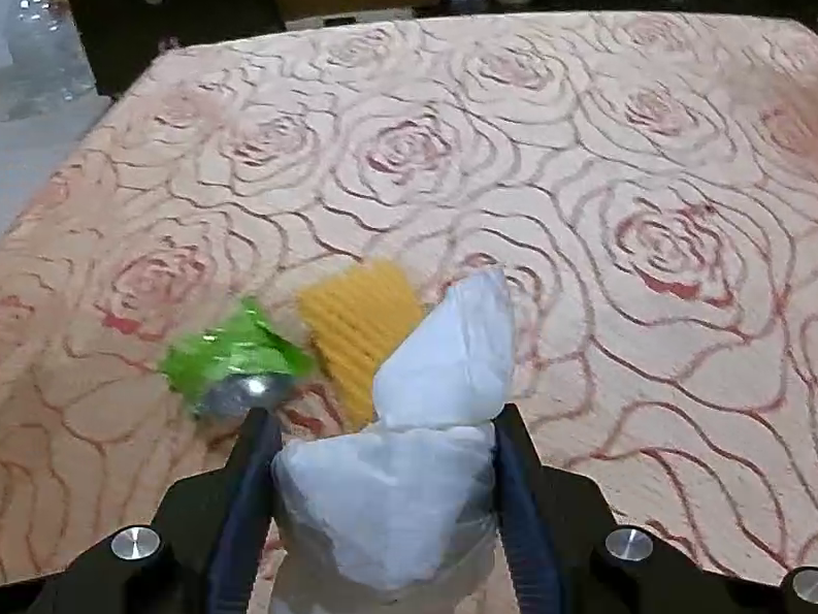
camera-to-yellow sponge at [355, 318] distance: 0.250 m
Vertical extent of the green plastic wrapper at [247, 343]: 0.023 m
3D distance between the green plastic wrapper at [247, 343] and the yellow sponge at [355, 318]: 0.044 m
